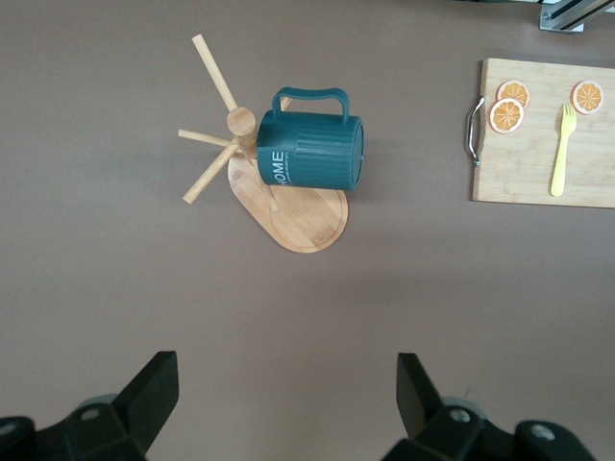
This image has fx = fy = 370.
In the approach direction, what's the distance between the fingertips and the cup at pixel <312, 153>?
Around 20.7cm forward.
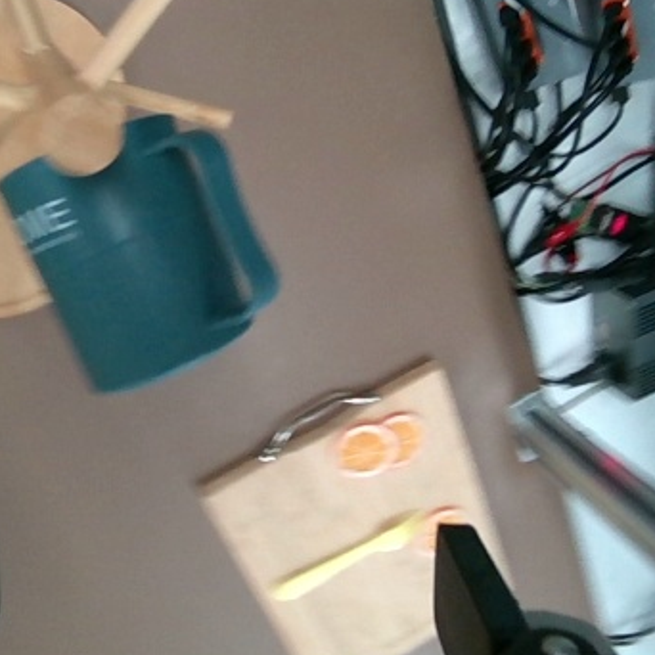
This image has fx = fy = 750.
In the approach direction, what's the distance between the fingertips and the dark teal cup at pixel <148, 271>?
Around 11.9cm forward.
